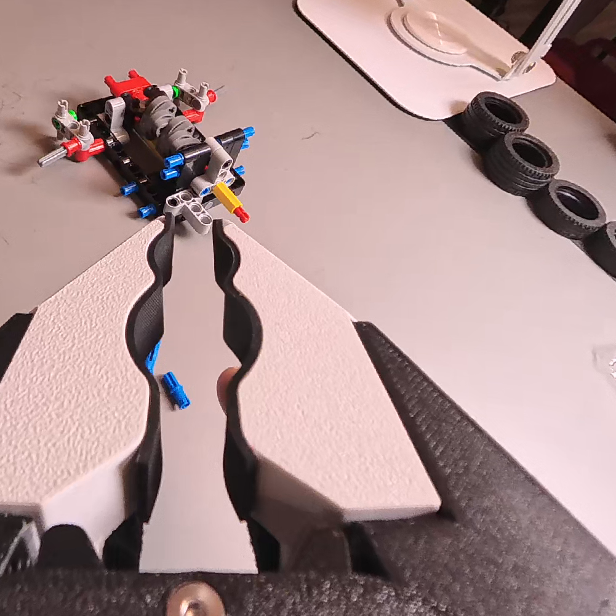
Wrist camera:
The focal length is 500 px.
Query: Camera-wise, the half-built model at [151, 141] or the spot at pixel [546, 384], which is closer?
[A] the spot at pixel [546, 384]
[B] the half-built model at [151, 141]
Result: B
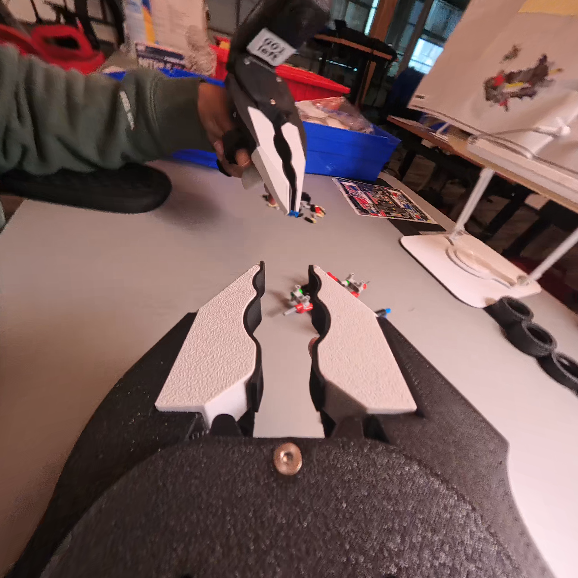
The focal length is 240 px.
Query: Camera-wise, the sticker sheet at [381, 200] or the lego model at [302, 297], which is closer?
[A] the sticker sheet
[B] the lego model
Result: B
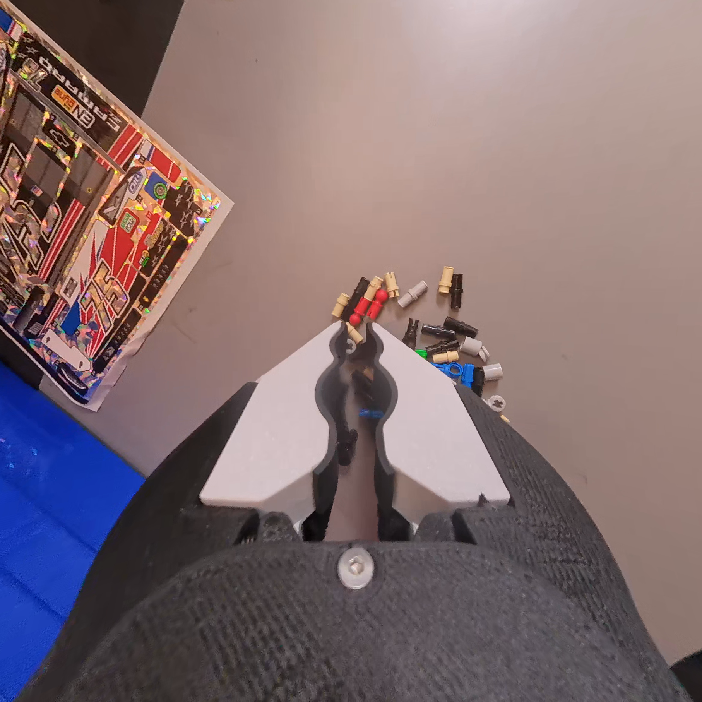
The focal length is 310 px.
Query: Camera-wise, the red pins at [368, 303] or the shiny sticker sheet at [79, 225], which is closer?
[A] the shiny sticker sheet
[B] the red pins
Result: B
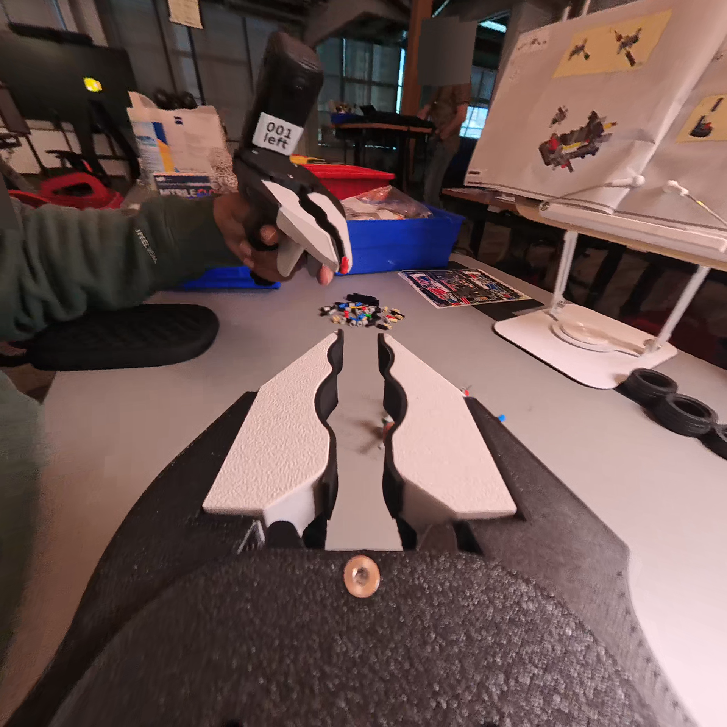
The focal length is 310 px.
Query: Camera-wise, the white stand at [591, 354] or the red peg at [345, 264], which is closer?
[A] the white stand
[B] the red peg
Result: B
